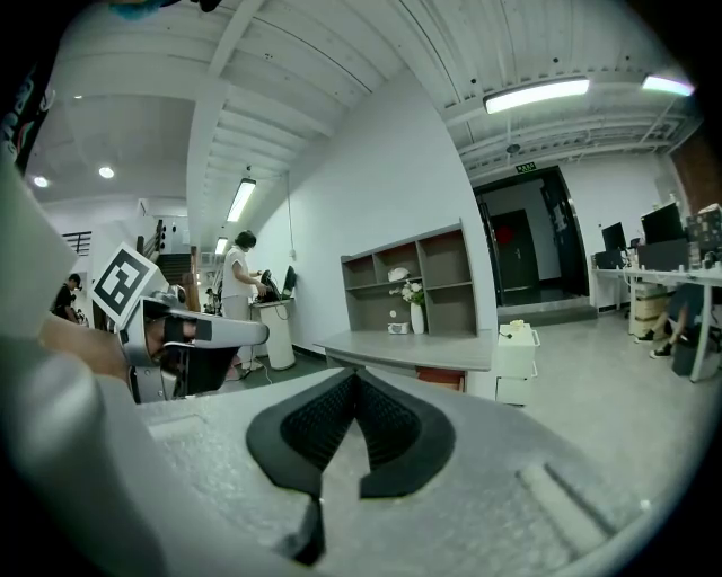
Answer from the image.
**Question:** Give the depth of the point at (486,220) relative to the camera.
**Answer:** Roughly 3.00m.

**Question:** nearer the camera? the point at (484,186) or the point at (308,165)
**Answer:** The point at (308,165).

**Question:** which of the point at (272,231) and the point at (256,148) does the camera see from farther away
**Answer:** The point at (272,231).

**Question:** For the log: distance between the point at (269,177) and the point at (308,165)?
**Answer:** Roughly 0.93m.

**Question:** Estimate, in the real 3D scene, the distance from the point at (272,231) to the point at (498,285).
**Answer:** Roughly 4.44m.

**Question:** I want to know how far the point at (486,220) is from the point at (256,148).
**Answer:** Roughly 4.26m.

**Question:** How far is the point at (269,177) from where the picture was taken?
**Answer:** Roughly 2.23m.

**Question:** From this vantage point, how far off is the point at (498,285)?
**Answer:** Roughly 3.01m.

